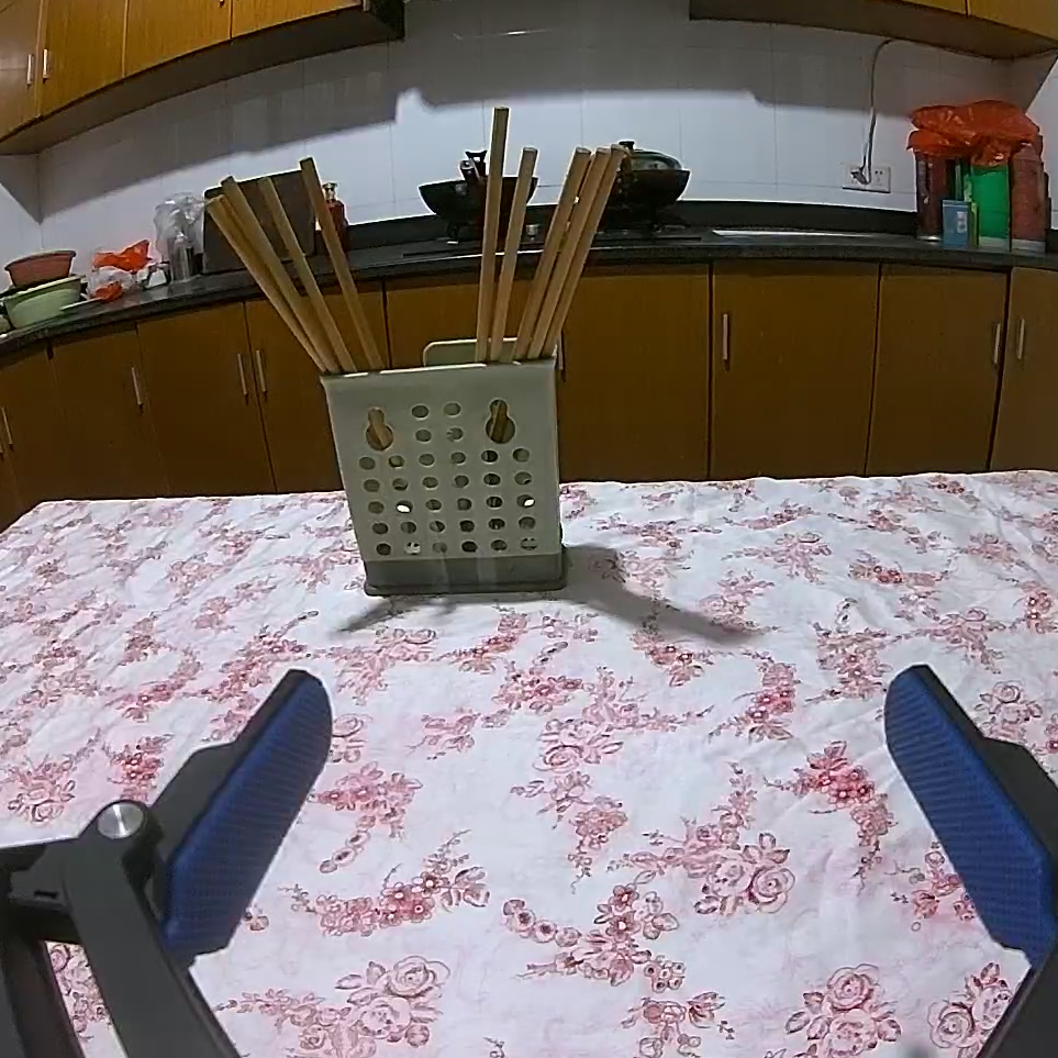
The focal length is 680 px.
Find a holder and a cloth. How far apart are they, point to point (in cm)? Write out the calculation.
Holder: at (446, 450), depth ≈ 37.3 cm
Cloth: at (611, 906), depth ≈ 20.9 cm
Offset across the image ≈ 19.5 cm
Depth offset = 37.3 − 20.9 = 16.4 cm
Total distance = √(offset across the image² + depth offset²) = √(19.5² + 16.4²) = 25.5 cm
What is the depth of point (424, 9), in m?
1.664
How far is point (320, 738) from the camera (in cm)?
10.7
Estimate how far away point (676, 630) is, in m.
0.371
